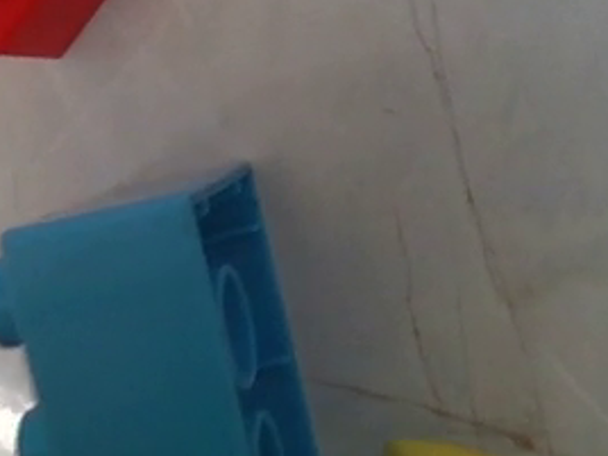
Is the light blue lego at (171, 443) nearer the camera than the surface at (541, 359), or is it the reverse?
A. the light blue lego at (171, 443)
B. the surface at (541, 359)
A
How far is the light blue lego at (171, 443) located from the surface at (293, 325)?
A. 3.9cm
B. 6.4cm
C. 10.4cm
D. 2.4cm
A
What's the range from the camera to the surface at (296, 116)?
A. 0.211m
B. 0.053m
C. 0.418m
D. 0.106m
D
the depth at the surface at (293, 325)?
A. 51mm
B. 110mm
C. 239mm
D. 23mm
B
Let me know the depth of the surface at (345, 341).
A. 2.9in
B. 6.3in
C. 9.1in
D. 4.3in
D
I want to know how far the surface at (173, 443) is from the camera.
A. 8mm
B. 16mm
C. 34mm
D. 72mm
D
